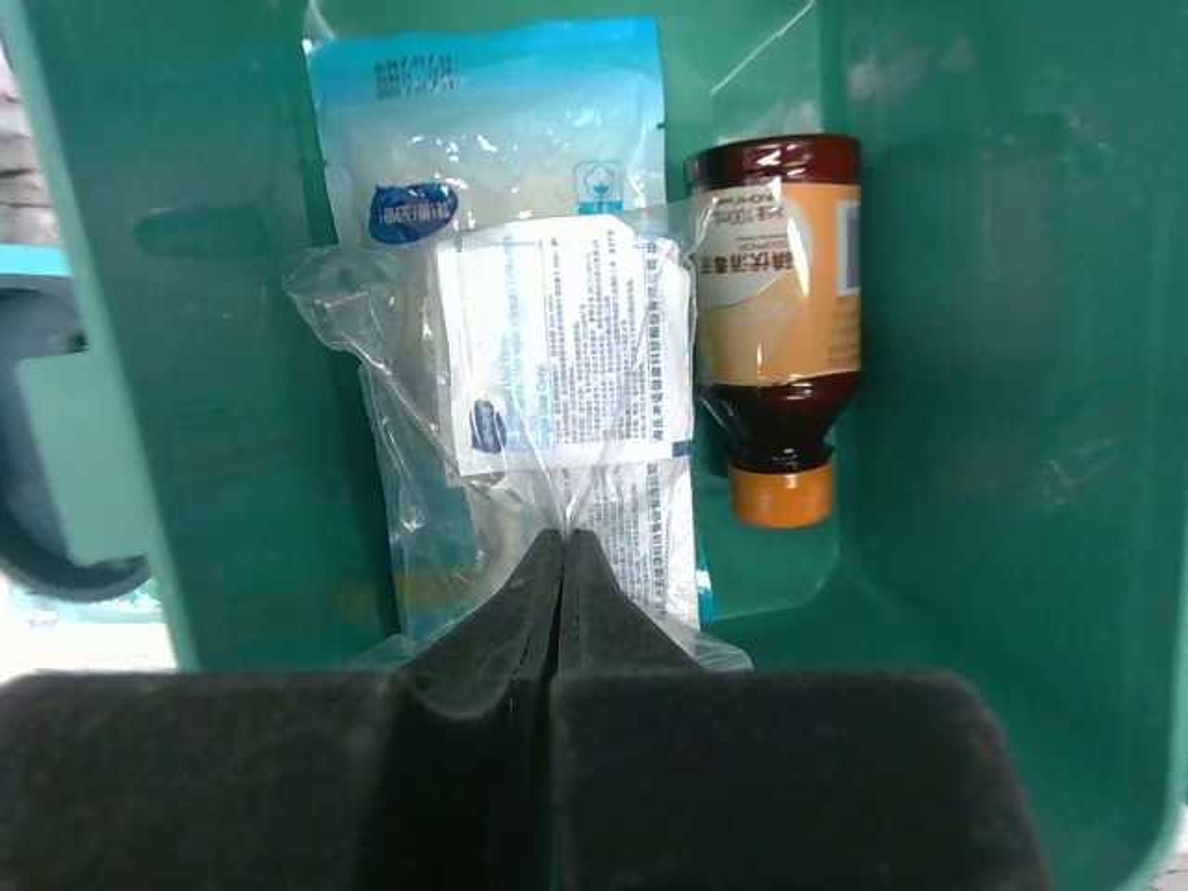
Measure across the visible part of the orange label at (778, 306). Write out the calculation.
Actual size ≈ 4.8 cm
Endpoints: (777, 180), (780, 381)
Size in pixels = √((780 − 777)² + (381 − 180)²) = 201 px
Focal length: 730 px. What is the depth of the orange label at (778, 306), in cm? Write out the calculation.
Distance from the camera = focal length × actual size ÷ size in pixels = 730 × 4.8 ÷ 201 = 17.4 cm
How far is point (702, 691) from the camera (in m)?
0.03
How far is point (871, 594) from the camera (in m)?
0.23
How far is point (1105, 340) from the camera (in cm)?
12.9
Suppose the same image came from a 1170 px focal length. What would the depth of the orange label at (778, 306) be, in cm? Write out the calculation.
Distance from the camera = focal length × actual size ÷ size in pixels = 1170 × 4.8 ÷ 201 = 27.9 cm
